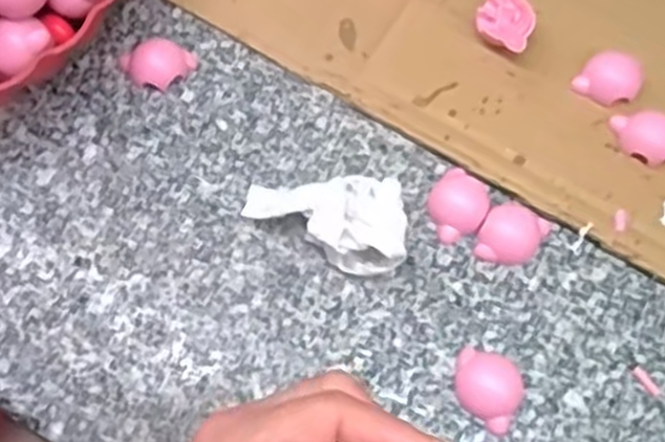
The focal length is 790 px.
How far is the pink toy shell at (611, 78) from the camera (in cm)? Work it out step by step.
Opposite edges: (571, 80), (643, 80)
Actual size ≈ 3.6 cm
Apparent size = 643 - 571 = 72 px
Depth = focal length · actual size / apparent size = 790 · 3.6 / 72 = 39.5 cm
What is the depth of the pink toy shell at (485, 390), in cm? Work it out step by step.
Opposite edges: (492, 352), (493, 433)
Actual size ≈ 3.6 cm
Apparent size = √((493 - 492)² + (433 - 352)²) = 81 px
Depth = focal length · actual size / apparent size = 790 · 3.6 / 81 = 35.1 cm
